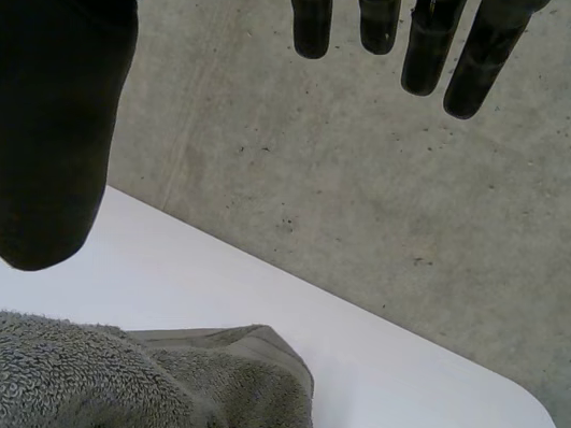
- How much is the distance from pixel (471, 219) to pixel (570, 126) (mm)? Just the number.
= 173
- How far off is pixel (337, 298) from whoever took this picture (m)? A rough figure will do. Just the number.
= 0.66
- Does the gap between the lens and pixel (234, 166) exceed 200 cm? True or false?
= false
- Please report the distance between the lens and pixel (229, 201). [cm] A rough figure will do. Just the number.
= 69
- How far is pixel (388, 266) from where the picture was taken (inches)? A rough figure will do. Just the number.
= 25
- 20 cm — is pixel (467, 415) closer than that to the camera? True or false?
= false
